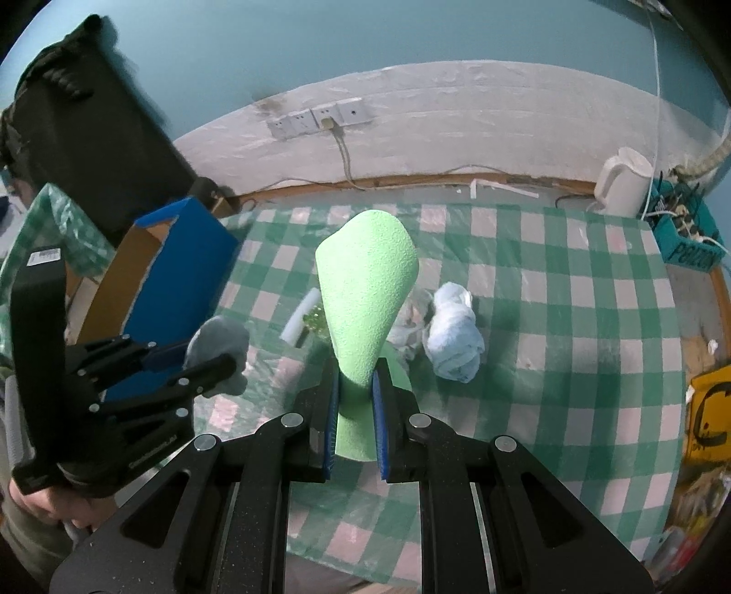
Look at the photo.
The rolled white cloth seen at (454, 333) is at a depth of 21.4 cm.
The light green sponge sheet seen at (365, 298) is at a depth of 10.7 cm.
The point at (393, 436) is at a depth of 7.1 cm.
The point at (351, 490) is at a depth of 20.5 cm.
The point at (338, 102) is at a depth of 66.9 cm.
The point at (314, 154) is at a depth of 86.6 cm.
